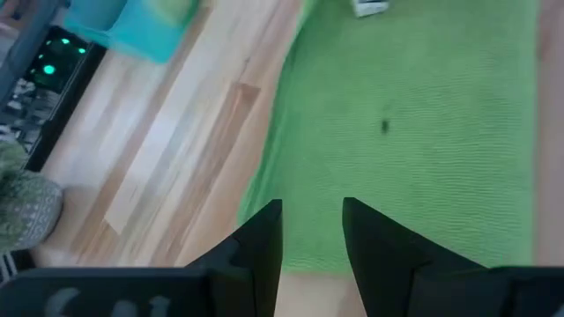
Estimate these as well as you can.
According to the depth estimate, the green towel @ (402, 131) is 6.5 inches from the camera.
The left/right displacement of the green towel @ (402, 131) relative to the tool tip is 2.3 inches right.
